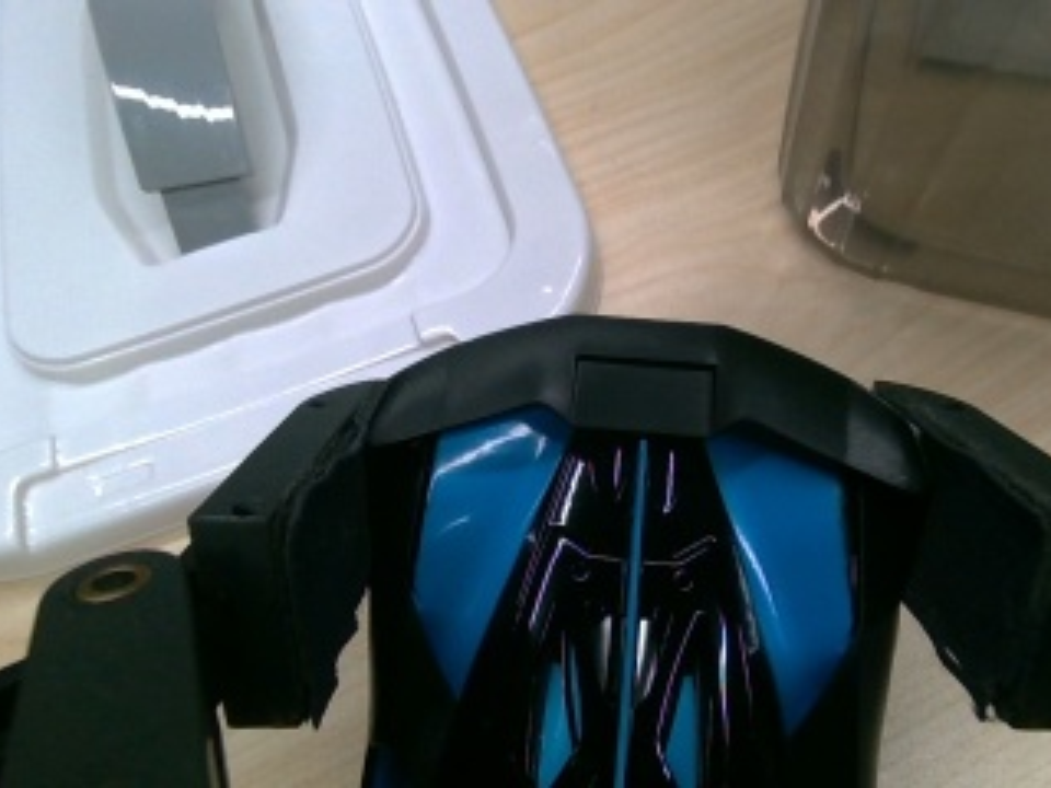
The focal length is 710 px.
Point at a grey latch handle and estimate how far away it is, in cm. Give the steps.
Position in the image: (156, 34)
Opposite edges: (122, 130), (234, 102)
Span in pixels = √((234 − 122)² + (130 − 102)²) = 115 px
Real span ≈ 2.4 cm
Depth = focal length × real span / span in pixels = 710 × 2.4 / 115 = 14.8 cm
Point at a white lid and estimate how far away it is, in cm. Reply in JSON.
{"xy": [96, 359], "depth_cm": 15.4}
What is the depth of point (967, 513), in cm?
7.3
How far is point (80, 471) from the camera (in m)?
0.142
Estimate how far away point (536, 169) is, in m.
0.170
